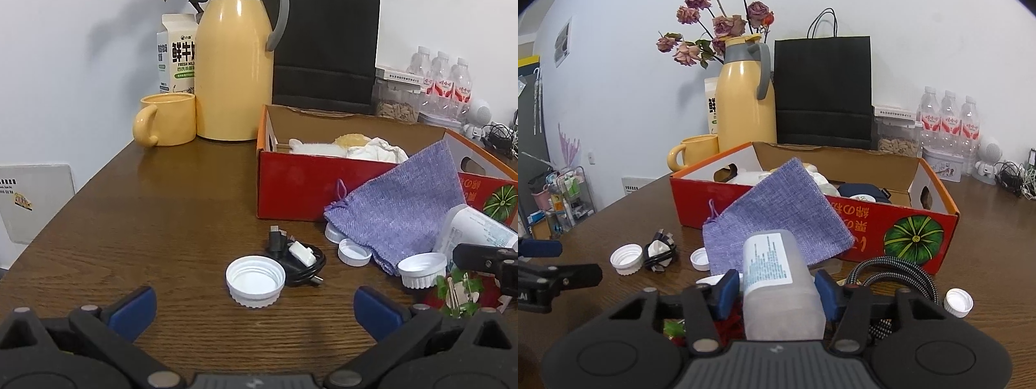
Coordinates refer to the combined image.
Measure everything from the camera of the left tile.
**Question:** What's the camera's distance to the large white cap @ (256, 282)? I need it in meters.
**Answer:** 0.208 m

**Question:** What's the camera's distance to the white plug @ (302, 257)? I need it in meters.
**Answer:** 0.225 m

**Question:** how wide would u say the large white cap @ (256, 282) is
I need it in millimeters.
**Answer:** 42 mm

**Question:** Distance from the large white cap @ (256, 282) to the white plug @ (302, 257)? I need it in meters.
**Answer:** 0.040 m

